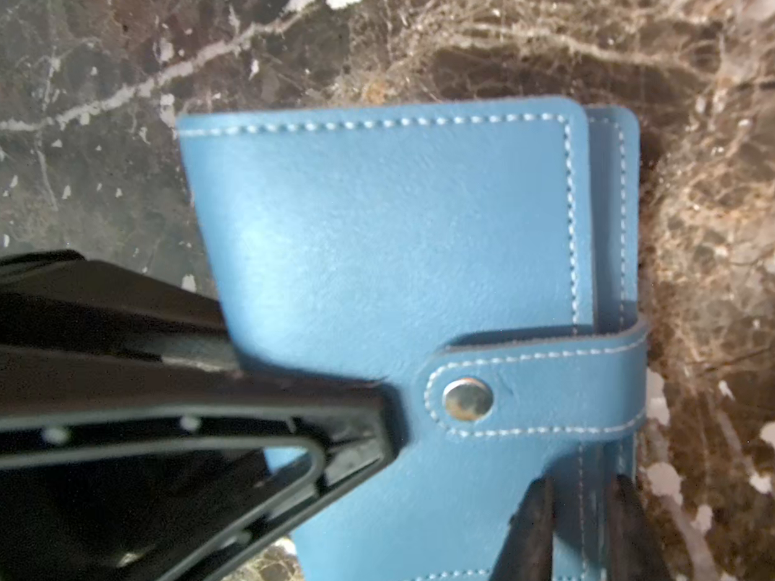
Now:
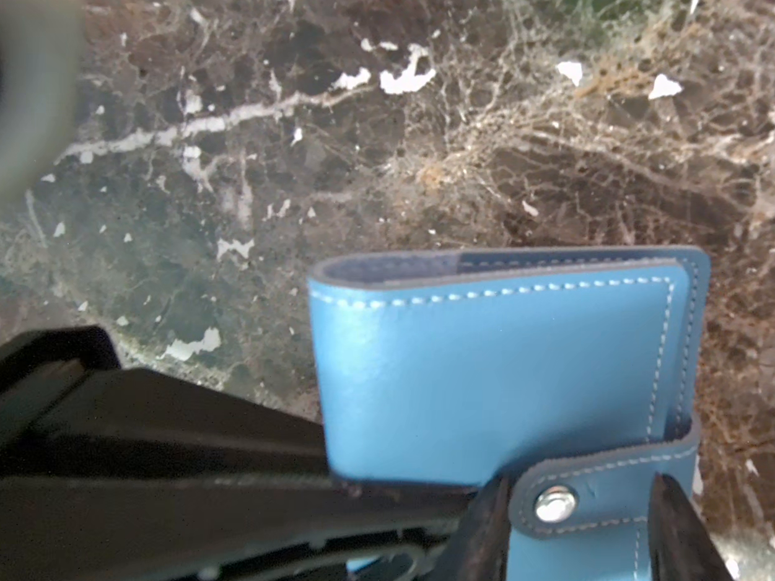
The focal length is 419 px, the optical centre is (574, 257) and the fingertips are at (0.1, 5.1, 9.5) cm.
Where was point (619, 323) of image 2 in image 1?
[513, 172]
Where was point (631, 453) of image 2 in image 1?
[553, 345]
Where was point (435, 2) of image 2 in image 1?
out of view
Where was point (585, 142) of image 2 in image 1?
[528, 27]
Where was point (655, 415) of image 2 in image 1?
[579, 298]
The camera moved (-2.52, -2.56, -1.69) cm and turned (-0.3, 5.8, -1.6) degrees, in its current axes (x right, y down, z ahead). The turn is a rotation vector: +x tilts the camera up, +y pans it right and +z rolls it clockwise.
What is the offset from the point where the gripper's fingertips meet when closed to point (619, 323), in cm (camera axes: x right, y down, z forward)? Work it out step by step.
Match in image 1: (513, 172)
Lens distortion: small
Corrected for the turn = (513, 172) rotated by (0.3, -5.8, 1.6) degrees = (471, 166)
Shift in y = 166 - 323 = -157 px
Pixels from centre = 166 - 257 = -91 px
Depth = (focal length * move down - pixels from centre * move ahead) / shift = (419 * (-2.56) - (-91) * (-1.69)) / (-157) = (-1072.64 - 153.79) / (-157) = -1226.43 / (-157) = 7.8 cm
Right of the camera = (x - centre x) * depth / focal length = (619 - 574) * 7.8 / 419 = 0.8 cm
Down from the camera = (y - centre y) * depth / focal length = (323 - 257) * 7.8 / 419 = 1.2 cm
Offset = (right, down, depth) - fingertips = (0.8, 1.2, 7.8) - (0.1, 5.1, 9.5) = (0.7, -3.9, -1.7) cm
Between the fingers? no
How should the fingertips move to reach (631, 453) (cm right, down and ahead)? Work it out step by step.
Match in image 1: (553, 345)
Lens distortion: small
Corrected for the turn = (553, 345) rotated by (0.3, -5.8, 1.6) degrees = (508, 342)
Shift in x = 508 - 631 = -123 px
Pixels from centre = 508 - 574 = -66 px
Depth = (focal length * move right - pixels from centre * move ahead) / shift = (419 * (-2.52) - (-66) * (-1.69)) / (-123) = (-1055.88 - 111.54) / (-123) = -1167.42 / (-123) = 9.5 cm
Right of the camera: about 1.3 cm
Down from the camera: about 4.2 cm
Offset = (right, down, depth) - fingertips = (1.3, 4.2, 9.5) - (0.1, 5.1, 9.5) = (1.2, -0.9, 0.0) cm
Between the fingers? yes
